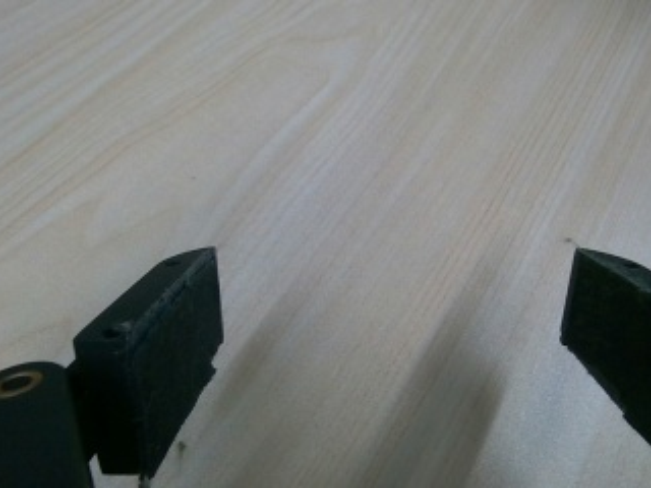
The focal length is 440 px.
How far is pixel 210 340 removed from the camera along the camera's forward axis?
0.092 meters

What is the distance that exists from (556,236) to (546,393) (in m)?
0.048

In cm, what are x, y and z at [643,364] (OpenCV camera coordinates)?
(5.4, 2.1, 7.2)

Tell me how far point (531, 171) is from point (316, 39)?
93 millimetres

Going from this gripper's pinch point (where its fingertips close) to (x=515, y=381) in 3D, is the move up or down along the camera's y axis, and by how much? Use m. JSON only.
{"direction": "down", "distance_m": 0.030}

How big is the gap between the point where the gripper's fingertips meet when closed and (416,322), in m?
0.019

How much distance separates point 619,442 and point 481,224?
68 mm

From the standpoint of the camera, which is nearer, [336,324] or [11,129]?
[336,324]

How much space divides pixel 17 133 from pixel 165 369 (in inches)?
4.53

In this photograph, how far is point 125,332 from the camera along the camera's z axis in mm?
66

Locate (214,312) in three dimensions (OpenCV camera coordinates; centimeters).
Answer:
(-2.3, 1.4, 9.3)

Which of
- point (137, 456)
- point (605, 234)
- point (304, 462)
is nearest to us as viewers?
point (137, 456)

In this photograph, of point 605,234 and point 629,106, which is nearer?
point 605,234

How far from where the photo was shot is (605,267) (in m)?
0.080

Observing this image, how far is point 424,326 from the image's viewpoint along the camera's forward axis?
0.120 metres

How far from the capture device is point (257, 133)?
147 mm

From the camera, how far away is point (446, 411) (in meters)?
0.111

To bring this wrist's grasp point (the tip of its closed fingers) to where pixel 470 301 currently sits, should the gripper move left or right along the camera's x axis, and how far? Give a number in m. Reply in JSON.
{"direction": "right", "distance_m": 0.024}

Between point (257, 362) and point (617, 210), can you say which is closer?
point (257, 362)

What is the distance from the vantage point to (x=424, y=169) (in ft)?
0.466

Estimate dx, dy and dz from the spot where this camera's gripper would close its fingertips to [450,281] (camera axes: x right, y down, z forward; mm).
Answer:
(19, 4, 14)

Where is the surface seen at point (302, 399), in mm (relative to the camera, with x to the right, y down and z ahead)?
(-6, 39, 112)

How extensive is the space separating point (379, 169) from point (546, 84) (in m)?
0.077

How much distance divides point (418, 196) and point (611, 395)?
7.7 cm

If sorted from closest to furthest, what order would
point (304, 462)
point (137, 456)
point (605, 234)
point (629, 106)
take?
point (137, 456) → point (304, 462) → point (605, 234) → point (629, 106)

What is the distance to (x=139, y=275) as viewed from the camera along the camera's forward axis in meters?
0.125

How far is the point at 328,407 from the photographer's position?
111 mm
